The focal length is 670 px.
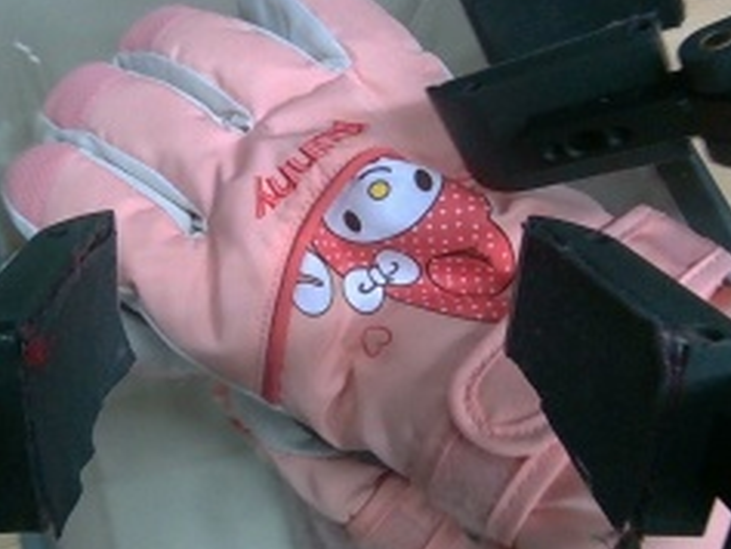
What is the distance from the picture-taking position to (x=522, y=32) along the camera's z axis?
157mm

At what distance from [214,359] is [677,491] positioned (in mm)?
89

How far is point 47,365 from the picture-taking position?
69 millimetres

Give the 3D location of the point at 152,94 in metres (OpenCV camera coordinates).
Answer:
(-0.053, -0.045, 0.159)

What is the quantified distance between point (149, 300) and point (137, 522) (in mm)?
105

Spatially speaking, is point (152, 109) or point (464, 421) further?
point (152, 109)

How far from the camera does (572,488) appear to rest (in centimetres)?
12.5

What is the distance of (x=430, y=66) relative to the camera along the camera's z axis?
0.552 ft

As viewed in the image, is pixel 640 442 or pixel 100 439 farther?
pixel 100 439

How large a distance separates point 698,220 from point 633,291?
14.4 centimetres

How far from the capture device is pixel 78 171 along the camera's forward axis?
5.83 inches

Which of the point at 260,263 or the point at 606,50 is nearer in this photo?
the point at 606,50

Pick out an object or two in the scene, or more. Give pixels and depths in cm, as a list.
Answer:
- pink glove (328, 242): 14.1 cm

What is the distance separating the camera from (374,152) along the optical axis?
14.3 centimetres

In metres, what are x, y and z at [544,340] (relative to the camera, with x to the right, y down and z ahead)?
(0.023, 0.009, 0.093)

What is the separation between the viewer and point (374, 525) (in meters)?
0.15

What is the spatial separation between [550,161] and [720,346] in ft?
0.21

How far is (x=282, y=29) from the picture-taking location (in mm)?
174
